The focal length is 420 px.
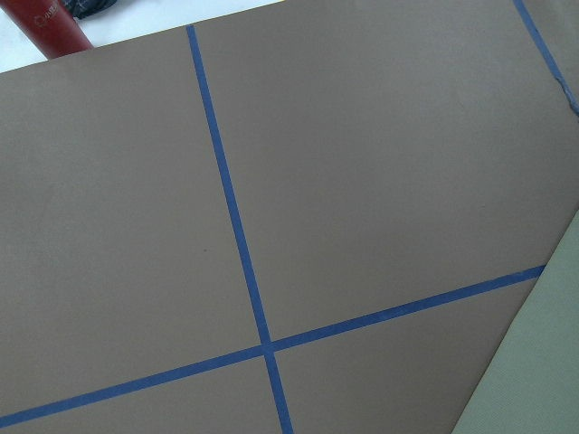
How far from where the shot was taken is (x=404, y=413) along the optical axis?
1.296 ft

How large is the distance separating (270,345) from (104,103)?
1.109 ft

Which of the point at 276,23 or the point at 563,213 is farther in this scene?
the point at 276,23

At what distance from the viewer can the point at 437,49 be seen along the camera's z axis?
501 mm

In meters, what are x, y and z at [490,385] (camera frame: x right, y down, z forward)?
(0.190, 0.158, 0.398)

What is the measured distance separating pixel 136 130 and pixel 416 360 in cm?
39.1

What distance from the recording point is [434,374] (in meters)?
0.403

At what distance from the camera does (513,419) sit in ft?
1.277

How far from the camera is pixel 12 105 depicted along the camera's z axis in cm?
49.9

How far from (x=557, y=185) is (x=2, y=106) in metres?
0.640

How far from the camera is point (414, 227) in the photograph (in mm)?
443

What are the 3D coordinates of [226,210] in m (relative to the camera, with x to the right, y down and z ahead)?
(-0.068, -0.010, 0.455)

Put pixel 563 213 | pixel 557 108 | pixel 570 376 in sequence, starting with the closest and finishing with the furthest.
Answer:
1. pixel 570 376
2. pixel 563 213
3. pixel 557 108

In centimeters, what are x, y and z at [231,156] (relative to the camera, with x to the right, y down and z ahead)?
(-6.6, -7.0, 47.2)

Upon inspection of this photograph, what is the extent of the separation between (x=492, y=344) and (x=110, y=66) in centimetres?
52.5

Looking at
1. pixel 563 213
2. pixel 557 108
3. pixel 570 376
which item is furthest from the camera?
pixel 557 108

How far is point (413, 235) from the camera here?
44.0 cm

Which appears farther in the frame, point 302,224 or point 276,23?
point 276,23

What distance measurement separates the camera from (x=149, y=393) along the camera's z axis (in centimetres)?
40.7

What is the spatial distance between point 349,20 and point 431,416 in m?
0.450

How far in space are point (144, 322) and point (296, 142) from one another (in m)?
0.250

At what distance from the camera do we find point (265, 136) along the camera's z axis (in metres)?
0.477

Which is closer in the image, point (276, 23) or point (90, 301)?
point (90, 301)
